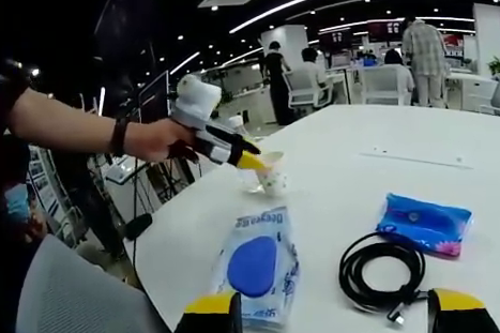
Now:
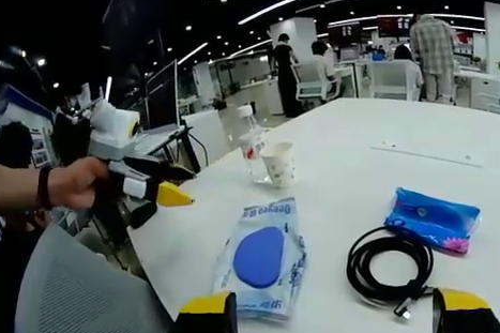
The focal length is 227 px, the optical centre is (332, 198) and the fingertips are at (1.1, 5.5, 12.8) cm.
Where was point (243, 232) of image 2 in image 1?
[237, 242]
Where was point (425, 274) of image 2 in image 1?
[417, 279]
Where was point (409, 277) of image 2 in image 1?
[401, 282]
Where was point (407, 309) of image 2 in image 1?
[400, 314]
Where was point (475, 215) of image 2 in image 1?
[467, 218]
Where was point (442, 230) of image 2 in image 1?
[434, 234]
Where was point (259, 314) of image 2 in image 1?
[253, 322]
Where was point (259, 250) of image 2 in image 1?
[252, 259]
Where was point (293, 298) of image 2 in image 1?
[287, 306]
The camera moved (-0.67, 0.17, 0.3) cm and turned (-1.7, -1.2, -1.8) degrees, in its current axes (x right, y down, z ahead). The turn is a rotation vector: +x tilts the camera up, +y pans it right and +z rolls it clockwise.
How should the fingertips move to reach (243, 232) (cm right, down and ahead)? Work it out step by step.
Match in image 1: (237, 242)
Lens distortion: small
With the camera's turn undone = (237, 242) rotated by (1.7, 1.2, 1.8) degrees = (242, 232)
Parallax in x = 242 - 243 = -1 px, too small to triangulate
Depth ≈ 34.1 cm
Right of the camera ≈ -14.3 cm
Down from the camera ≈ 5.4 cm
From the fingertips = (right, down, depth) - fingertips = (-14.3, 5.4, 34.1) - (1.1, 5.5, 12.8) = (-15.4, -0.1, 21.3) cm
If I closed now, would that point be between the fingertips? no
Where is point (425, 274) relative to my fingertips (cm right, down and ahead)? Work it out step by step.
Match in image 1: (417, 279)
Lens distortion: too large to triangulate
Depth ≈ 23.1 cm
Right of the camera ≈ 10.5 cm
Down from the camera ≈ 8.6 cm
From the fingertips = (right, down, depth) - fingertips = (10.5, 8.6, 23.1) - (1.1, 5.5, 12.8) = (9.4, 3.1, 10.3) cm
If I closed now, would that point be between the fingertips? no
